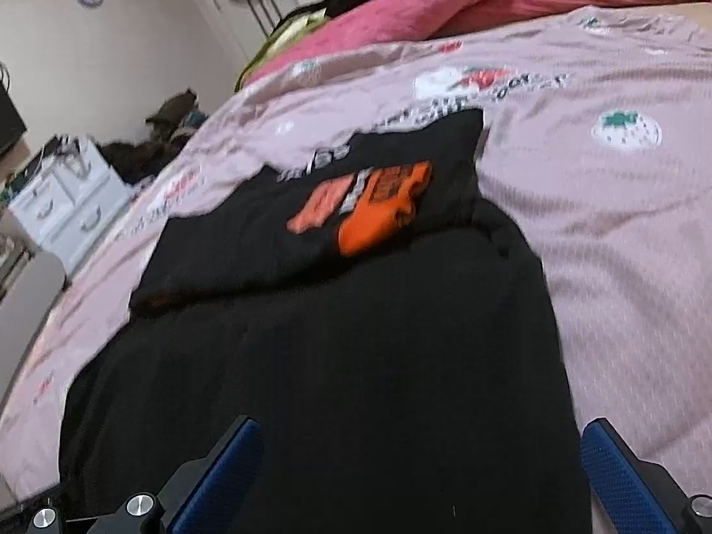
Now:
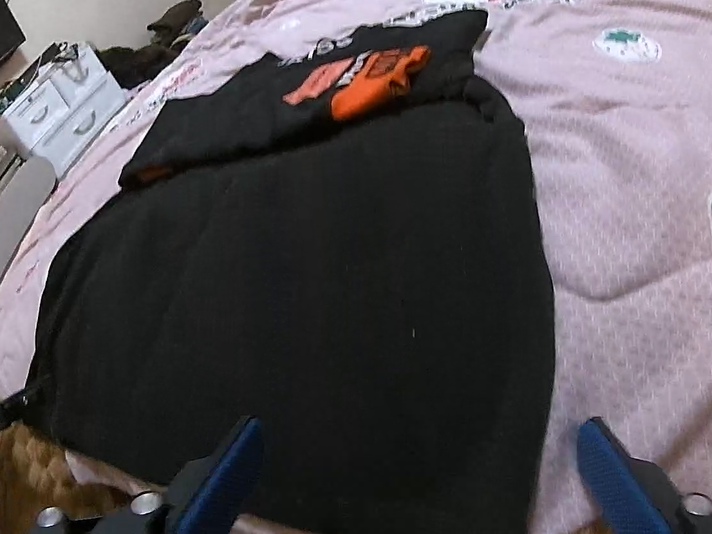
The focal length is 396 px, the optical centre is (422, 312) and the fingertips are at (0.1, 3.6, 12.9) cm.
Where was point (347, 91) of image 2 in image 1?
[352, 220]
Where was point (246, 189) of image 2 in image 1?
[260, 335]
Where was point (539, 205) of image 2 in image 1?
[566, 362]
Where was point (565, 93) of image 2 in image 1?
[576, 209]
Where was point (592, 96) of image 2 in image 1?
[604, 212]
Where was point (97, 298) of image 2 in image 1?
[120, 443]
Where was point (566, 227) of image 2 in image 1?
[595, 385]
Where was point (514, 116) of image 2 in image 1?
[529, 249]
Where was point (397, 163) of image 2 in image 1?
[416, 320]
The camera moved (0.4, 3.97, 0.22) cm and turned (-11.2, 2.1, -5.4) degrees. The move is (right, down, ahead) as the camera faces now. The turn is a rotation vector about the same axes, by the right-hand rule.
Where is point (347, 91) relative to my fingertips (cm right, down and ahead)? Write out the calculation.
In image 1: (352, 220)
Lens distortion: too large to triangulate
Estimated depth ≈ 25.4 cm
Right of the camera ≈ -5.5 cm
Down from the camera ≈ -16.2 cm
Offset = (right, down, depth) − fingertips = (-5.5, -16.2, 25.4) − (0.1, 3.6, 12.9) = (-5.6, -19.8, 12.5) cm
Would closing now pinch that exact spot? no
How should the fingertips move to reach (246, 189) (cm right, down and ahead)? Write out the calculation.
In image 1: (260, 335)
Lens distortion: too large to triangulate
Estimated depth ≈ 21.9 cm
Right of the camera ≈ -10.9 cm
Down from the camera ≈ -7.6 cm
Offset = (right, down, depth) − fingertips = (-10.9, -7.6, 21.9) − (0.1, 3.6, 12.9) = (-11.0, -11.2, 9.0) cm
Would closing now pinch that exact spot? no
